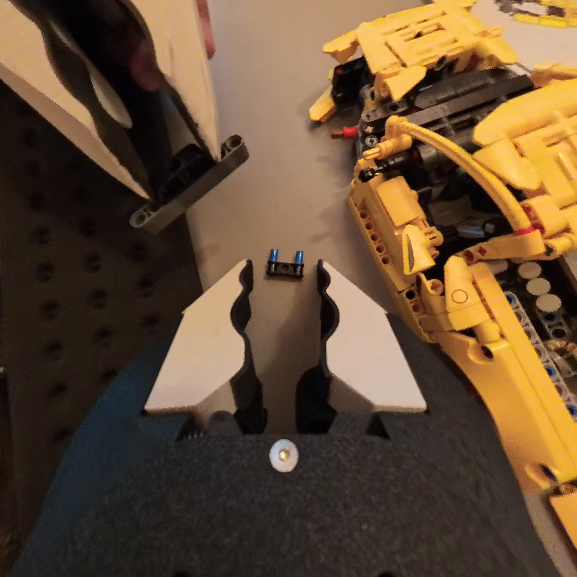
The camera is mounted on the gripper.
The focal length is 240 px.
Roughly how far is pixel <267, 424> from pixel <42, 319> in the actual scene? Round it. It's about 13 centimeters.
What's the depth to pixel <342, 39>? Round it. 15 centimeters or so.
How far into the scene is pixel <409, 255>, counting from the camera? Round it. Pixel <409, 255> sits about 11 centimeters away.
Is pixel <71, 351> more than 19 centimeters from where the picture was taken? nope
